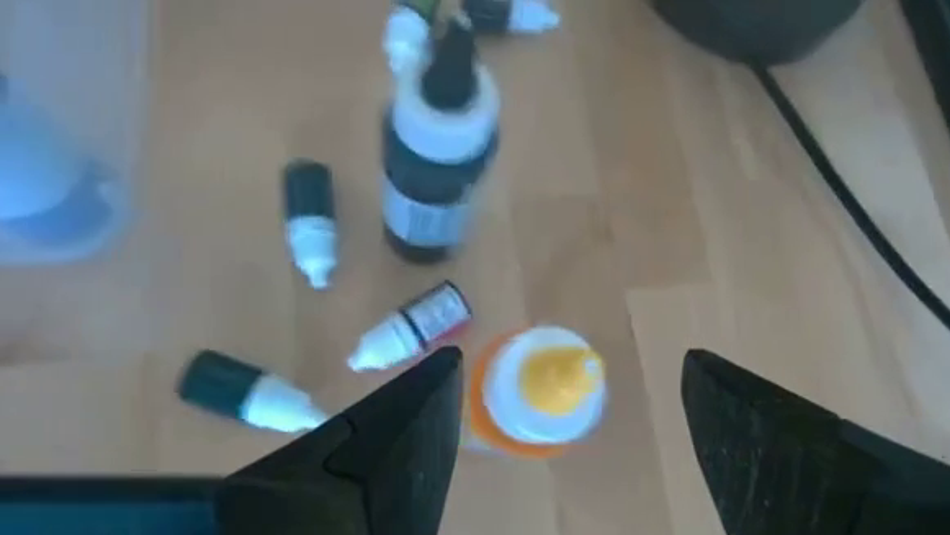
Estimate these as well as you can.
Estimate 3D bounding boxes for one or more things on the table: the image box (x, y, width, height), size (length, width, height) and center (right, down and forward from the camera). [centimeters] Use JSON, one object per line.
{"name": "dark bottle", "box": [383, 15, 117, 248], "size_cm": [3.1, 2.4, 10.9], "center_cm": [-1.3, -2.7, 17.7]}

